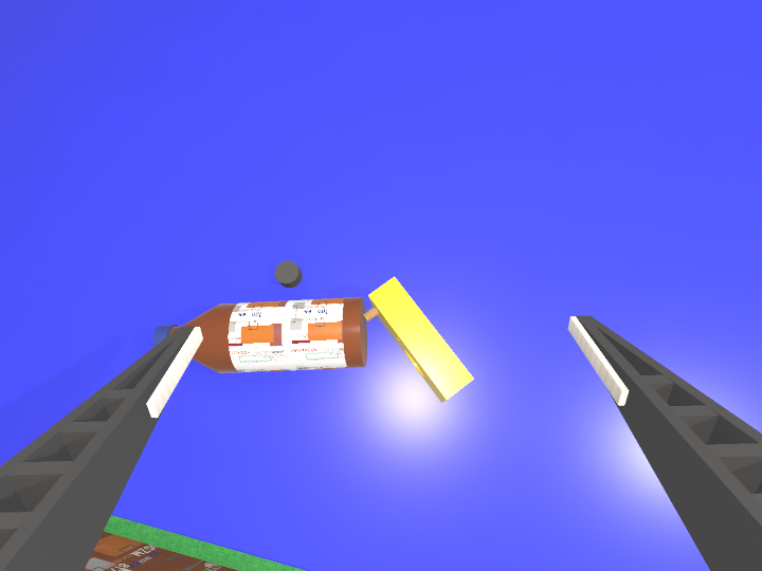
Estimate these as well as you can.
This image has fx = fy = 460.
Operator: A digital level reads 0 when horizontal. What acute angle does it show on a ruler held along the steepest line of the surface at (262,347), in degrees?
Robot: 28°
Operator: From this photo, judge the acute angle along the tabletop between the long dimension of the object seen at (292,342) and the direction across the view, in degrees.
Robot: 2°
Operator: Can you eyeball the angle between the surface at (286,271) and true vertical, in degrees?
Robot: 90°
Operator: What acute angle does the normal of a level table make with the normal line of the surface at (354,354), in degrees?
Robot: 48°
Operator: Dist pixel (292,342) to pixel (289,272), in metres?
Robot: 0.09 m
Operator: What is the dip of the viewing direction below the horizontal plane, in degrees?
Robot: 73°
